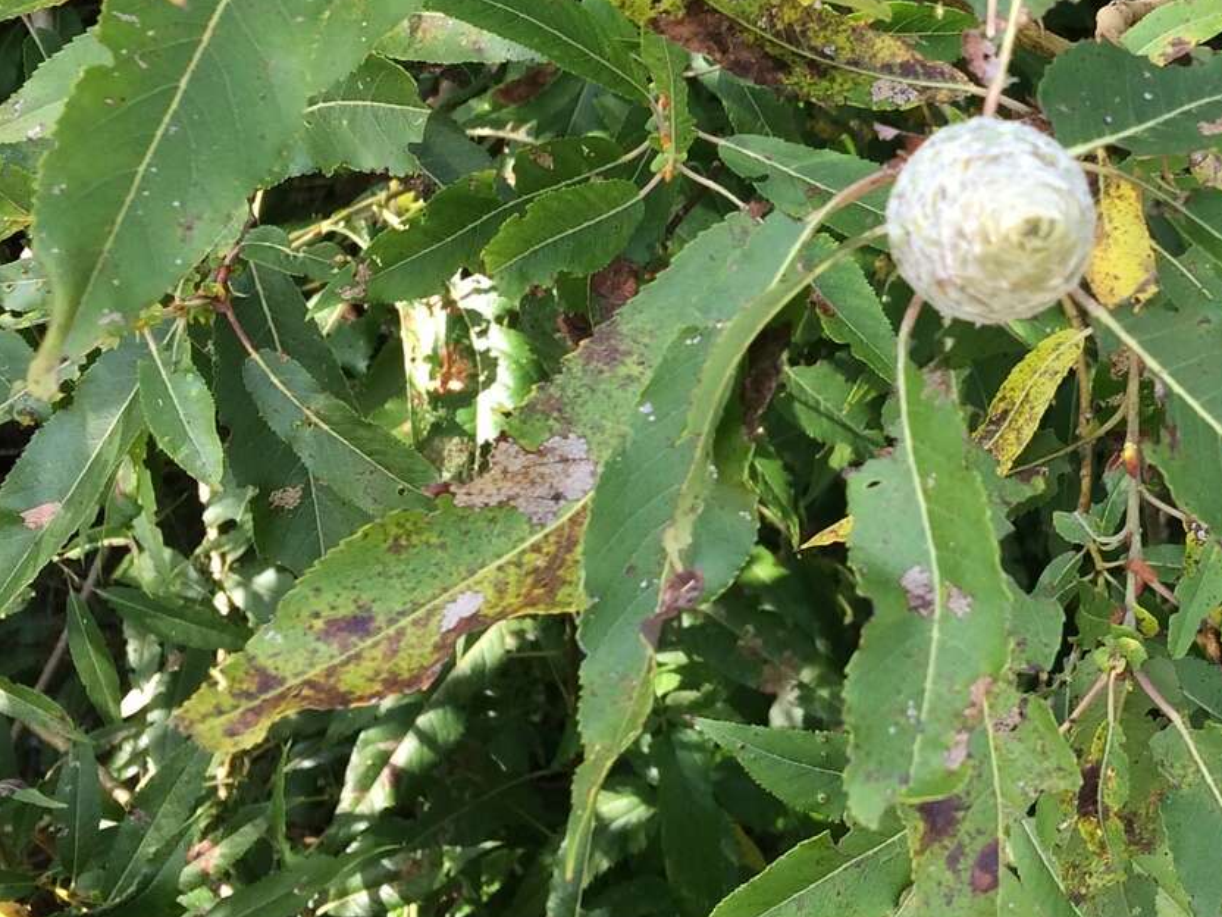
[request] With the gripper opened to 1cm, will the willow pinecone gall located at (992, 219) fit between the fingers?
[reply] no
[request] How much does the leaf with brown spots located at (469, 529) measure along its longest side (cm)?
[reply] 9.5cm
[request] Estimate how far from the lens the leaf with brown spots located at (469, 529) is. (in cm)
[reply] 36.0cm
